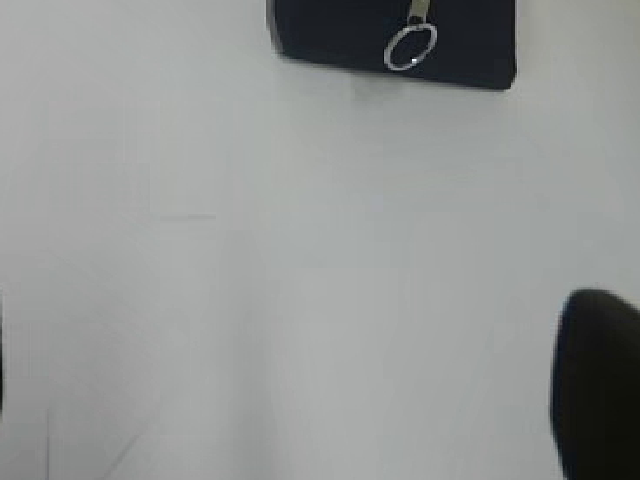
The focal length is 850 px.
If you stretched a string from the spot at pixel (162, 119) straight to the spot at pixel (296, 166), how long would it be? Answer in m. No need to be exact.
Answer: 0.07
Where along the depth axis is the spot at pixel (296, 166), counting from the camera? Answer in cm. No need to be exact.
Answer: 40
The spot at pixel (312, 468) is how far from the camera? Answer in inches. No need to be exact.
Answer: 13
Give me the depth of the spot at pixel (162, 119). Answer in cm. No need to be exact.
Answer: 41
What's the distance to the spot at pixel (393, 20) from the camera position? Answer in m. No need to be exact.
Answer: 0.39
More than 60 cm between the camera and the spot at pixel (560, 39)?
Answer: No
